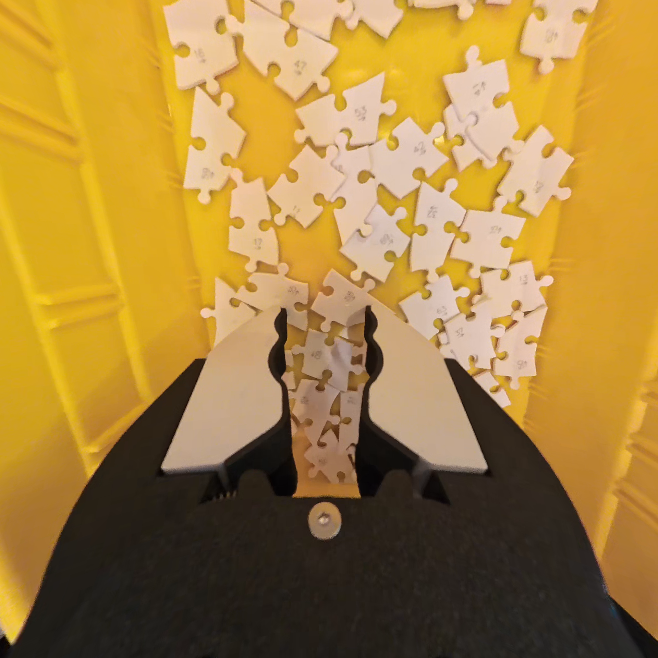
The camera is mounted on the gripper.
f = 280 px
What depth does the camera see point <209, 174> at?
about 5.0 inches
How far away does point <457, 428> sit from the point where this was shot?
about 2.7 inches
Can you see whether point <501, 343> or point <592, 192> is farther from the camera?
point <501, 343>
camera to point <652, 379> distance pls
about 4.1 inches
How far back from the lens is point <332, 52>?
about 4.5 inches
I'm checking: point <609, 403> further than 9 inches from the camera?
no
